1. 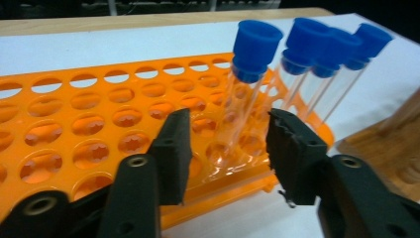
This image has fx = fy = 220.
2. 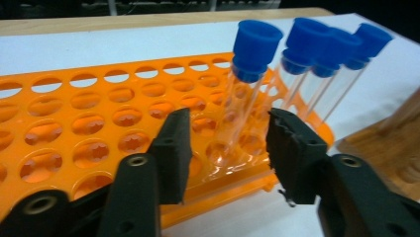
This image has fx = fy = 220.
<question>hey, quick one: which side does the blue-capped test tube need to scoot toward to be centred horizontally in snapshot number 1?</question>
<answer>left</answer>
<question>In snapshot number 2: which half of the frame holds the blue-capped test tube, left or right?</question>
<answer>right</answer>
